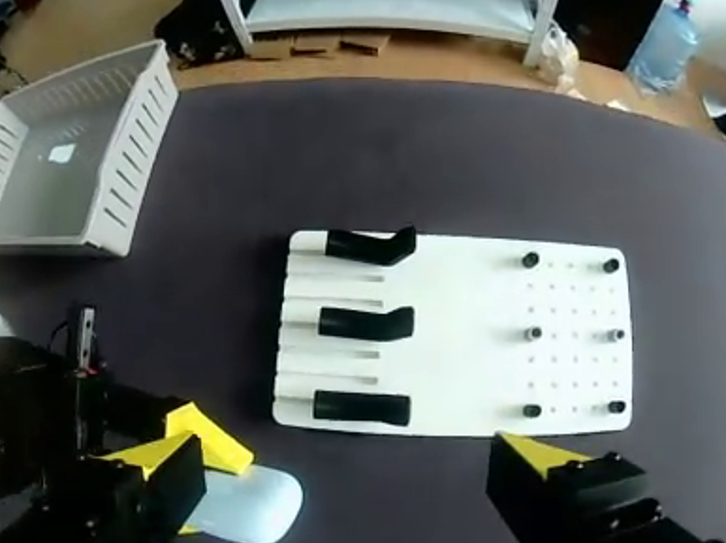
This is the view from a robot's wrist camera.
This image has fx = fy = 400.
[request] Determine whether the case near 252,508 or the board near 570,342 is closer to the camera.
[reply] It looks like the case is nearer.
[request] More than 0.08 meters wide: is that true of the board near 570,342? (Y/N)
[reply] Y
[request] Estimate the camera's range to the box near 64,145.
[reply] Depth: 40.1 centimeters.
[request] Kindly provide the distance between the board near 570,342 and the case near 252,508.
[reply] My estimate is 26.5 centimeters.
